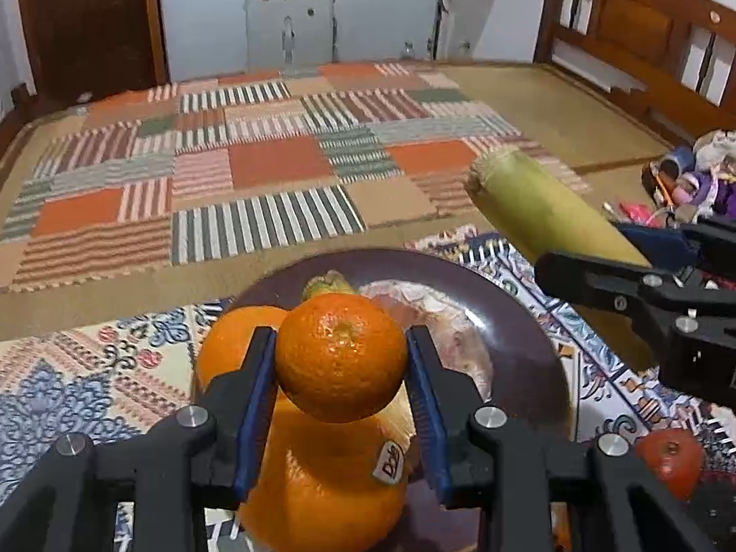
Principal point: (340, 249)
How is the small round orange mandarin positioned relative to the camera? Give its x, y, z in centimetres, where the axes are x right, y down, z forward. -0.1, 3.0, 9.9
